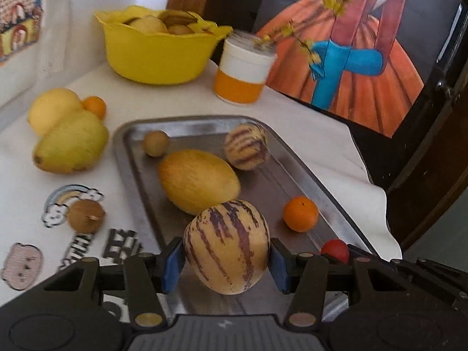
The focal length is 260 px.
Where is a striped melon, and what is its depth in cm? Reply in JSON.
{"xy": [228, 238], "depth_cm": 11.8}
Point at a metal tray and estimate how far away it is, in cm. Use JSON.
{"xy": [283, 178], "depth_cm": 29.5}
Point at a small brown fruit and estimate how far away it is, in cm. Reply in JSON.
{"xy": [85, 216], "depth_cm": 16.4}
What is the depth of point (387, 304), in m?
0.06
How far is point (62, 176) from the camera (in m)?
0.21
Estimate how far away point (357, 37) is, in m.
0.60
